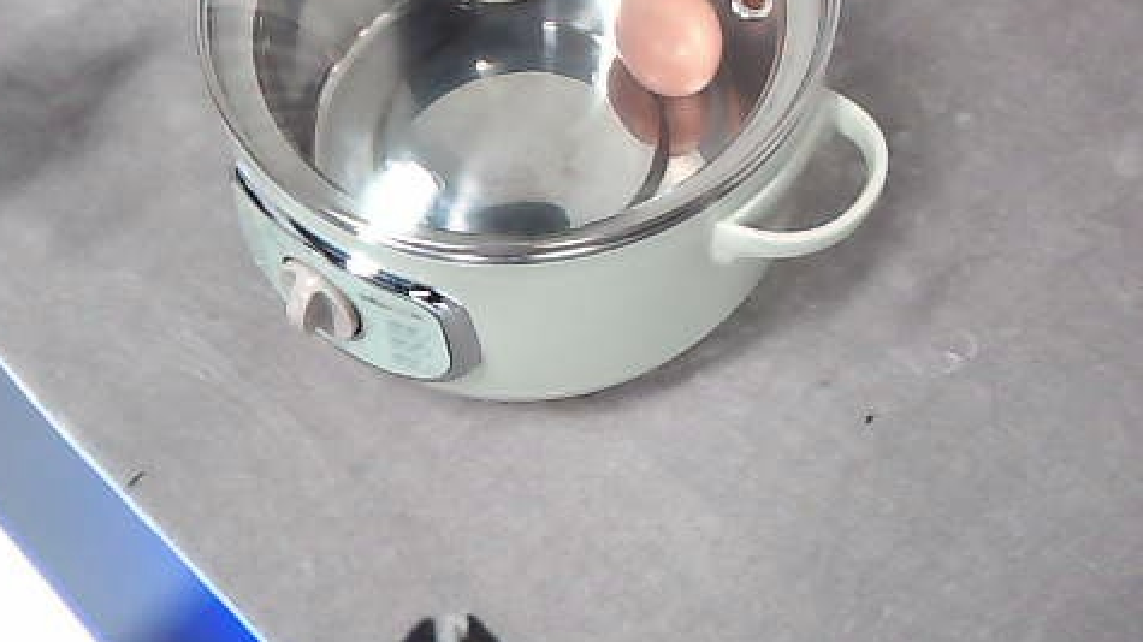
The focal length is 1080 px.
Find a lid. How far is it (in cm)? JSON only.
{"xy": [516, 44], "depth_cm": 52.6}
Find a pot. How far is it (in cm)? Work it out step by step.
Position in the image: (576, 306)
Endpoints: (227, 132), (884, 132)
Size in the image = 884 − 227 = 657 px
True size ≈ 23.9 cm
Distance = focal length × true size / size in the image = 1080 × 23.9 / 657 = 39.3 cm
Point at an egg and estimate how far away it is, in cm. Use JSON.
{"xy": [672, 32], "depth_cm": 45.4}
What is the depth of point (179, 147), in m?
0.57
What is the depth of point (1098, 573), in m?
0.44
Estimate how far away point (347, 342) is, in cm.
44.4
